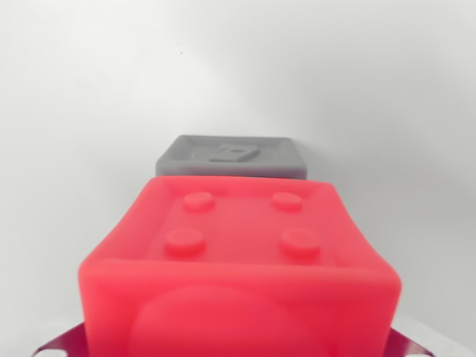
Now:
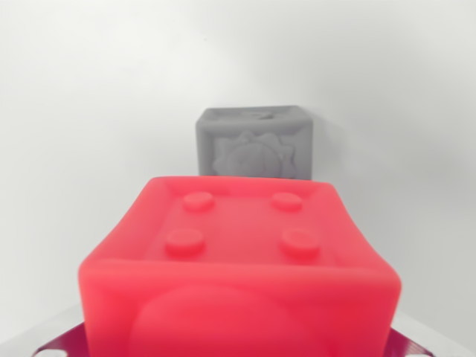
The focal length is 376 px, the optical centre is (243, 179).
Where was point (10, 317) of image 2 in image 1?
out of view
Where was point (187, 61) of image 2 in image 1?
[157, 77]
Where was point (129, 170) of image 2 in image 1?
[82, 204]
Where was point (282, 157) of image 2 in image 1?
hidden
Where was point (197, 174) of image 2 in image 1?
hidden
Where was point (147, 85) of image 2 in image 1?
[108, 103]
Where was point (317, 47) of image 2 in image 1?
[317, 70]
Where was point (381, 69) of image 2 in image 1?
[392, 100]
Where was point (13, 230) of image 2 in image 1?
out of view
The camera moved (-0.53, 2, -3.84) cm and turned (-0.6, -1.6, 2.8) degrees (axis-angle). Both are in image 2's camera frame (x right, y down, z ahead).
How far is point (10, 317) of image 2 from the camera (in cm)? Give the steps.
Same point in image 1: out of view, so can't triangulate
Depth by eye ≈ 26.4 cm
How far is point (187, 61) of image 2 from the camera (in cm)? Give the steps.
Same point in image 1: (157, 77)
Lens distortion: small
Corrected for the turn = (157, 77) rotated by (0.6, 1.6, -2.8) degrees = (163, 77)
Disparity in x = 163 − 187 = -24 px
Pixels from centre = 163 − 243 = -80 px
Depth = (focal length × move right − pixels from centre × move ahead) ÷ disparity = (376 × (-0.53) − (-80) × (-3.84)) ÷ (-24) = (-199.28 − 307.2) ÷ (-24) = -506.48 ÷ (-24) = 21.1 cm
